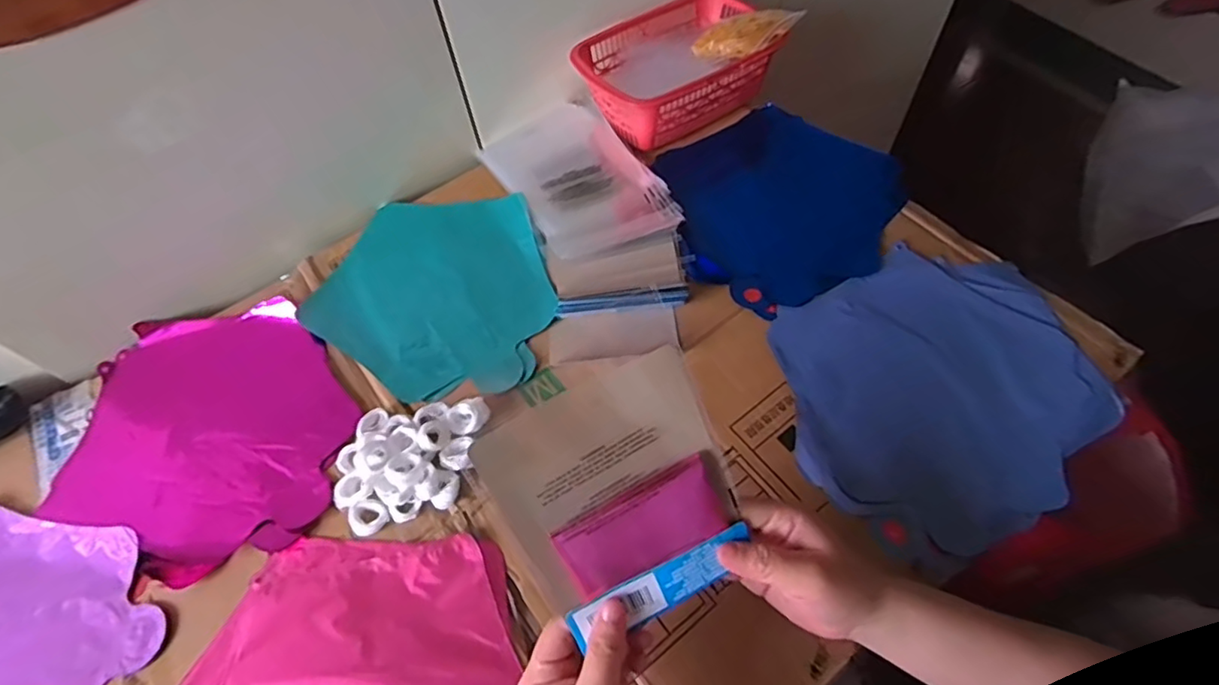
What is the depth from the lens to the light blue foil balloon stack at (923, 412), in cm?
49.7
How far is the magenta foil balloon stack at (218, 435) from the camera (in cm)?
50.7
